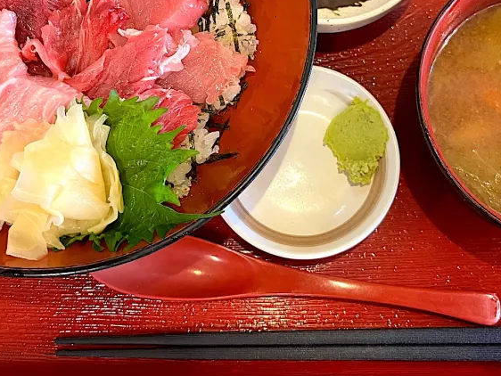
| the surface at 170,278 depth (from camera) (millimetres) | 324 |
| the black chopstick near 337,354 or the surface at 393,39 in front | black chopstick near 337,354 |
| the surface at 296,170 distance to camera (millimetres) | 350 |
